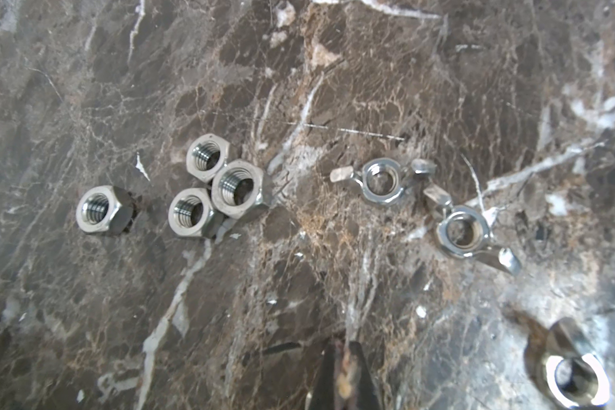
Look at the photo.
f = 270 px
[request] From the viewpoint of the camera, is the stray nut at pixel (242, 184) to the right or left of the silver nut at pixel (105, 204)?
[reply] Right.
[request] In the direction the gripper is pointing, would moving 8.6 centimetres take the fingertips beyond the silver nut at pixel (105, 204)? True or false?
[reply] True.
